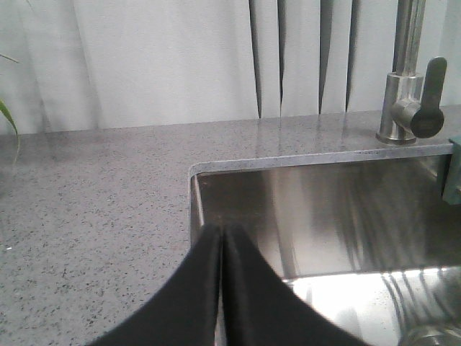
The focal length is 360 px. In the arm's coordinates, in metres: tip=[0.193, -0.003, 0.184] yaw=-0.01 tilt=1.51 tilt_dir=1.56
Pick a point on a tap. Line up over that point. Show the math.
Tap: pixel (412, 115)
Spot straight below the gripper: below the picture
Gap right in the picture ≈ 0.240 m
Gap up in the picture ≈ 0.323 m
Picture right, in the arm's axes = (cos(yaw), sin(yaw)) = (cos(-0.01), sin(-0.01)) = (1.000, -0.010)
Picture up, in the arm's axes = (-sin(yaw), cos(yaw)) = (0.010, 1.000)
Move = gap right × picture right + gap up × picture up = 0.240 × (1.000, -0.010) + 0.323 × (0.010, 1.000) = (0.243, 0.321) m
New position = tip + move = (0.193, -0.003) + (0.243, 0.321) = (0.436, 0.318) m
Length of the move = √(0.243² + 0.321²) = 0.403 m
Already lined up (within 0.02 m)? 0.403 ≥ 0.02, so no
